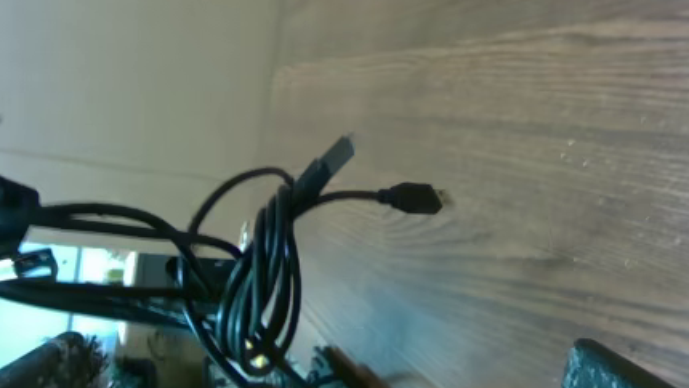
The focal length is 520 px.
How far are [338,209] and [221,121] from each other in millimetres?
408

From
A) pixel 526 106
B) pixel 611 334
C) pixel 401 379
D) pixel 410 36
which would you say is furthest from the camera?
pixel 410 36

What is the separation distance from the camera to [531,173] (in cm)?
39.4

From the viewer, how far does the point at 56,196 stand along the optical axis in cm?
87.1

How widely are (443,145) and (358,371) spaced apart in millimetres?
271

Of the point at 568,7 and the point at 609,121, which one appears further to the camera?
the point at 568,7

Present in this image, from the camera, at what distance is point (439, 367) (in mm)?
464

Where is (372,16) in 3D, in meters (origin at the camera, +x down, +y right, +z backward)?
(-0.223, 0.035, -0.646)

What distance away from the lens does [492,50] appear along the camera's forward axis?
446 millimetres

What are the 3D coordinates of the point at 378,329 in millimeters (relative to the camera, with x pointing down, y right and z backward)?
(143, 37, -558)

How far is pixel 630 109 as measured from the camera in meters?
0.327

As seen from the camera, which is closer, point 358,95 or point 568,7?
point 568,7

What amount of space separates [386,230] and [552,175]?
22.1cm

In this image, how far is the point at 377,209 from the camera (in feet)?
1.927

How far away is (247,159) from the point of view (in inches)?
39.59

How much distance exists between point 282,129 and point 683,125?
2.184 feet

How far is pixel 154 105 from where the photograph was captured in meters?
0.915

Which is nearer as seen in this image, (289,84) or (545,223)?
(545,223)

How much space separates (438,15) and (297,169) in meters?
0.364

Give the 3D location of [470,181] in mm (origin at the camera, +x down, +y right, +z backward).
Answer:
(-11, 109, -454)

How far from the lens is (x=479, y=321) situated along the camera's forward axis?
0.425 metres

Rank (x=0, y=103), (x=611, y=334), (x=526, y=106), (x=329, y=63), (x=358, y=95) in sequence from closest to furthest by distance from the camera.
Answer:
(x=611, y=334), (x=526, y=106), (x=358, y=95), (x=329, y=63), (x=0, y=103)

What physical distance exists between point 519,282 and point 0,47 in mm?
842
